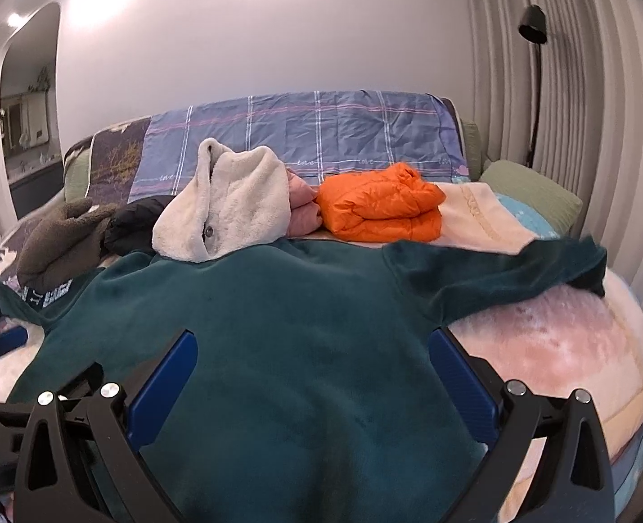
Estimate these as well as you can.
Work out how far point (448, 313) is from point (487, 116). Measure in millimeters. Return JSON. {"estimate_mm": 1526}
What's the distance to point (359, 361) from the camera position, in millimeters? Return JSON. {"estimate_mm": 256}
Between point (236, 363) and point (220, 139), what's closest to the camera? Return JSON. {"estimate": "point (236, 363)"}
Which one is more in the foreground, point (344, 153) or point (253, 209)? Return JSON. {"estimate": "point (253, 209)"}
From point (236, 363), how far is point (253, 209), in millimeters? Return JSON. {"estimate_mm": 248}
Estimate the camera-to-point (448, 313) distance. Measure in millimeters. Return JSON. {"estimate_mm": 277}
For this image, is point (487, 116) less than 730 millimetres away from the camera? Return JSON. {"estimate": false}
